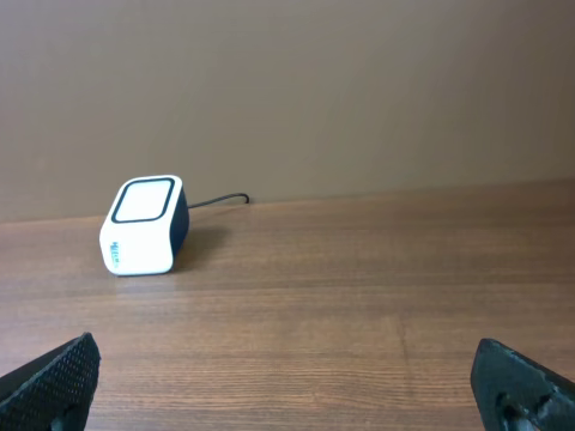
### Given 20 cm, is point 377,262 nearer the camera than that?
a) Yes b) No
b

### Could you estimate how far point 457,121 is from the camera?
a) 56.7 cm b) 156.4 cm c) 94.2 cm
a

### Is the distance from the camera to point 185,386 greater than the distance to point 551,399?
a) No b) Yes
b

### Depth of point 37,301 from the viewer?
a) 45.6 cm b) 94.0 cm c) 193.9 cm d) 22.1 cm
a

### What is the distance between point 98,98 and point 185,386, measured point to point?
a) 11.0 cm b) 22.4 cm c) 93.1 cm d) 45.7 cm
d

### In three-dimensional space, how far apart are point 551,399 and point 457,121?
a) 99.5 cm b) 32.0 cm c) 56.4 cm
c

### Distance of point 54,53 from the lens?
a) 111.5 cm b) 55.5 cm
b

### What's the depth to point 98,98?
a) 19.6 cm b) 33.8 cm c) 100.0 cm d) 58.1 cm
d

